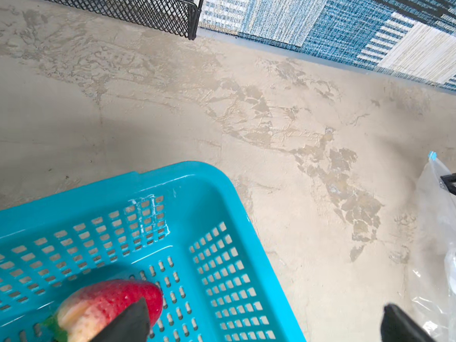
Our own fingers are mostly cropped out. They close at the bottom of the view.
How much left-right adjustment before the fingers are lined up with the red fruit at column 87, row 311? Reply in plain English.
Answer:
12.1 centimetres to the left.
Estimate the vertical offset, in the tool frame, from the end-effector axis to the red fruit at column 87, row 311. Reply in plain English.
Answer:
Move the gripper 7.5 centimetres down.
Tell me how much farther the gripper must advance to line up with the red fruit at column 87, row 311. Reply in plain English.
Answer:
It's 6.0 centimetres.
